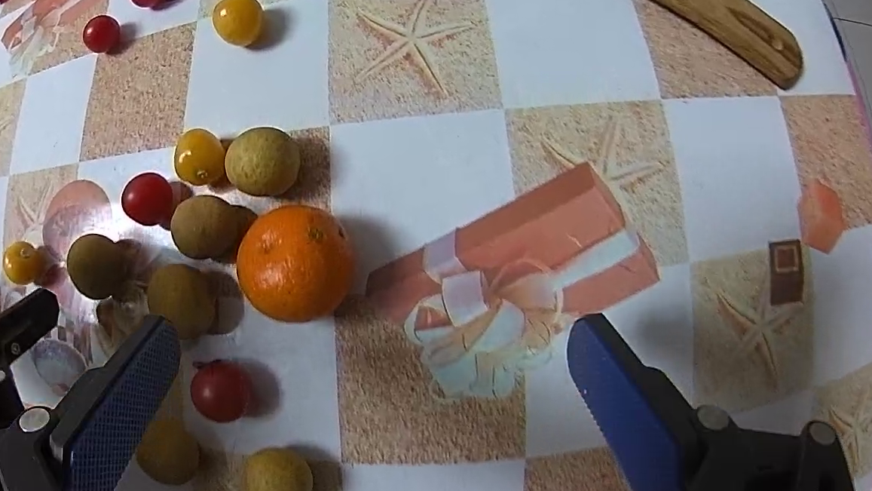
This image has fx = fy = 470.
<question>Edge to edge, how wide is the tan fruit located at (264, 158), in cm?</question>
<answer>2.7cm</answer>
